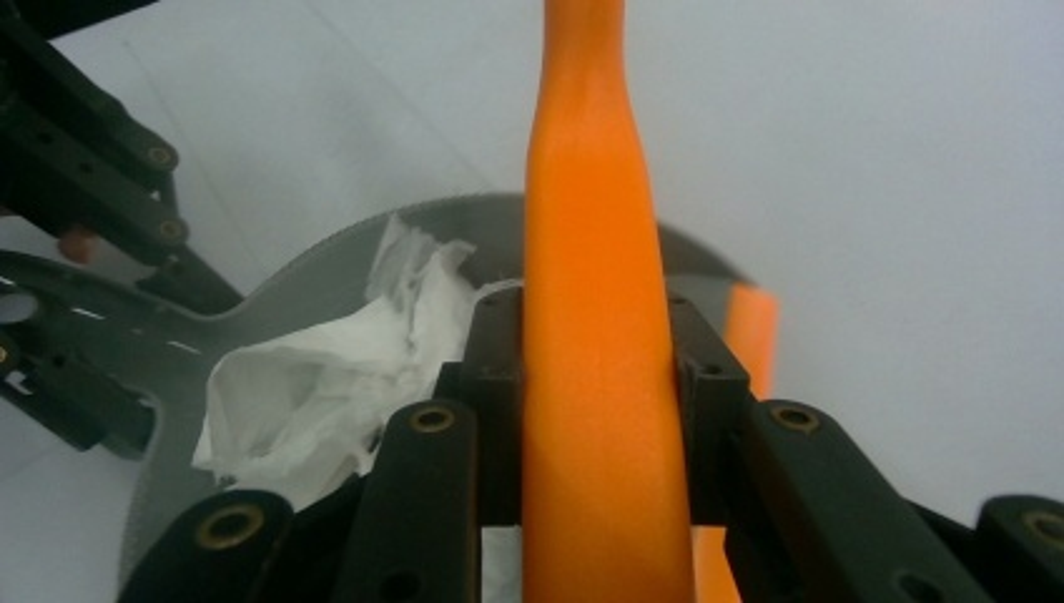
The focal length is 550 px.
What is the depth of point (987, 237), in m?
0.208
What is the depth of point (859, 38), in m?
0.274
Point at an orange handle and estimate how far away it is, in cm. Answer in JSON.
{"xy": [608, 521], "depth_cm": 7.1}
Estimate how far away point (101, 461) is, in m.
0.175
